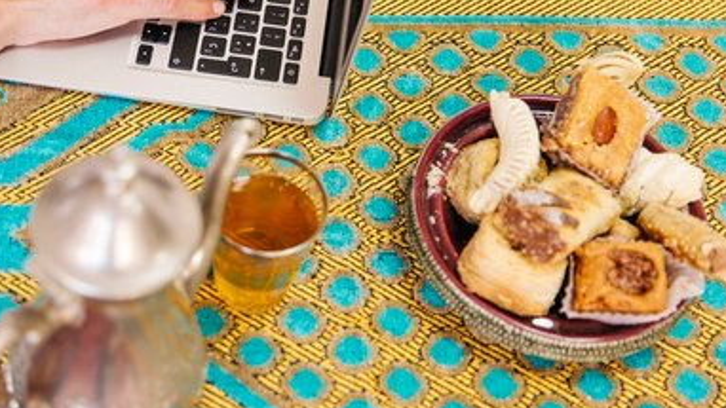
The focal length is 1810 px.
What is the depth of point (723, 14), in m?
1.309
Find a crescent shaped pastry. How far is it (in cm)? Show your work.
Position in the image: (510, 152)
Edge pixels: (491, 211), (521, 101)
Span in pixels = √((521 − 491)² + (211 − 101)²) = 114 px
True span ≈ 7.0 cm
Distance from the camera = focal length × true span ÷ span in pixels = 1810 × 7.0 ÷ 114 = 111.1 cm
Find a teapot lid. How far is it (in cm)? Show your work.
Position in the image: (114, 226)
Edge pixels: (31, 236), (200, 217)
Span in pixels = √((200 − 31)² + (236 − 217)²) = 170 px
True span ≈ 8.5 cm
Distance from the camera = focal length × true span ÷ span in pixels = 1810 × 8.5 ÷ 170 = 90.5 cm
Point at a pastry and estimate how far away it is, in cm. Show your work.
Position in the image: (534, 241)
Edge pixels: (477, 295), (595, 183)
Span in pixels = √((595 − 477)² + (295 − 183)²) = 163 px
True span ≈ 9.6 cm
Distance from the camera = focal length × true span ÷ span in pixels = 1810 × 9.6 ÷ 163 = 106.6 cm
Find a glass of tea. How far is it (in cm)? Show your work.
Position in the image: (267, 228)
Edge pixels: (240, 310), (289, 154)
Span in pixels = √((289 − 240)² + (310 − 154)²) = 164 px
True span ≈ 10.0 cm
Distance from the camera = focal length × true span ÷ span in pixels = 1810 × 10.0 ÷ 164 = 110.4 cm
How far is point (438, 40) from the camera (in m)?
1.281
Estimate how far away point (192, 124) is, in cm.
121.7
